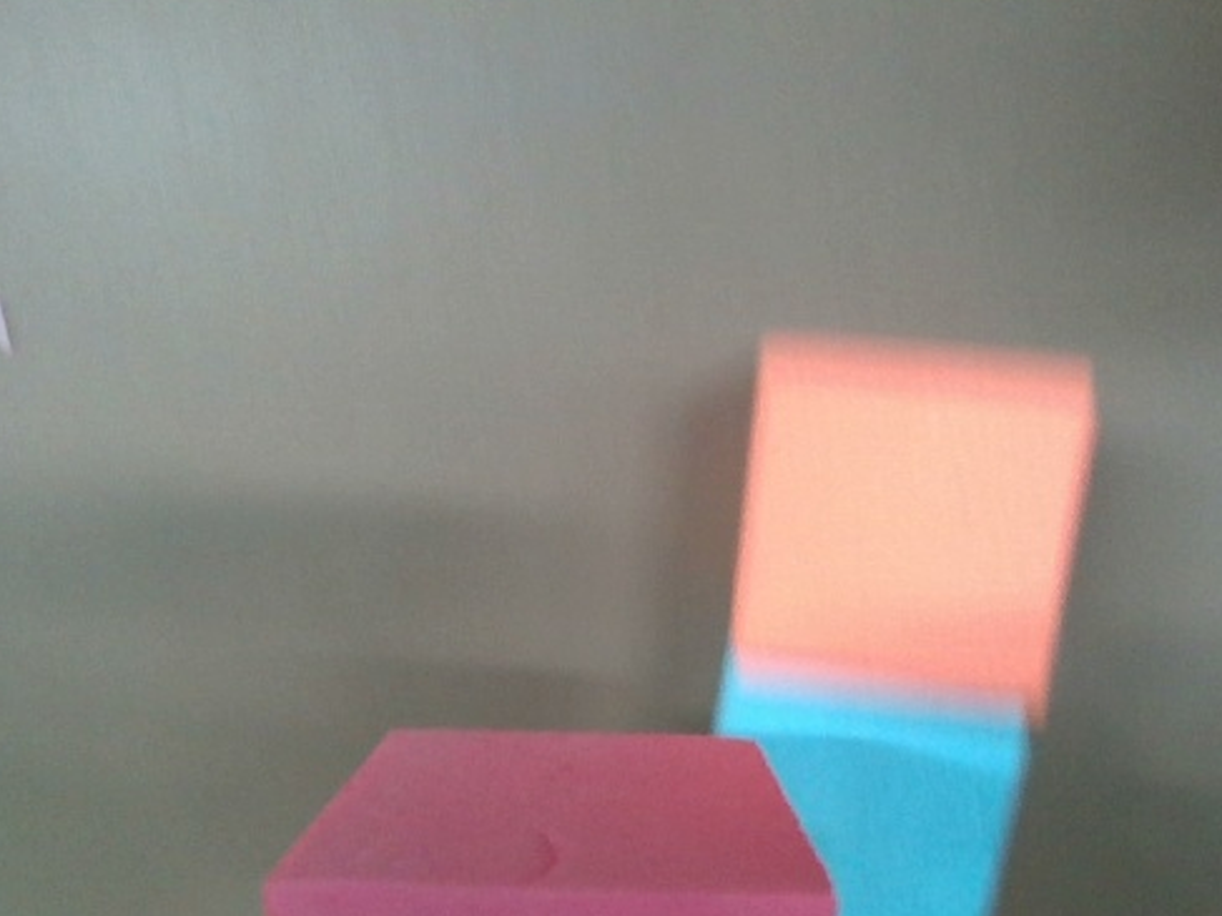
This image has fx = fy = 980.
**Plotting raw top-origin pixel (x, y) centers on a standard y-up chart, which point sits nearer the chart's top, the light blue block at column 899, row 789 or the orange block at column 917, row 470?**
the light blue block

**Is the light blue block at column 899, row 789 more or less of a hazard to an arm working on the left side of the view than to one on the right?**
less

**Turn the image a quarter turn anticlockwise: which of the orange block at column 917, row 470 or the light blue block at column 899, row 789 is then nearer the left-hand edge?**
the orange block

